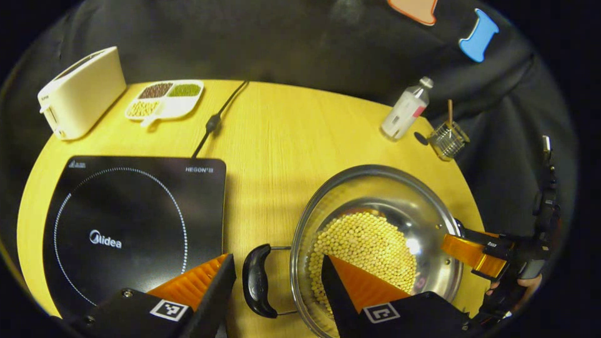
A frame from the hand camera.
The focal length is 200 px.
Query: What depth would a depth sensor at the camera report for the induction cooktop seen at (130, 218), in metres?
Result: About 0.143 m from the camera.
Query: What depth would a depth sensor at the camera report for the pot seen at (375, 242), in metres?
Result: About 0.249 m from the camera.
Query: What depth would a depth sensor at the camera report for the tabletop seen at (268, 142), in metres?
Result: About 0.328 m from the camera.
Query: What depth would a depth sensor at the camera report for the surface at (400, 218), in metres?
Result: About 0.272 m from the camera.
Query: What depth would a depth sensor at the camera report for the surface at (322, 121), in metres?
Result: About 0.405 m from the camera.
Query: What depth would a depth sensor at the camera report for the surface at (402, 265), in metres?
Result: About 0.236 m from the camera.
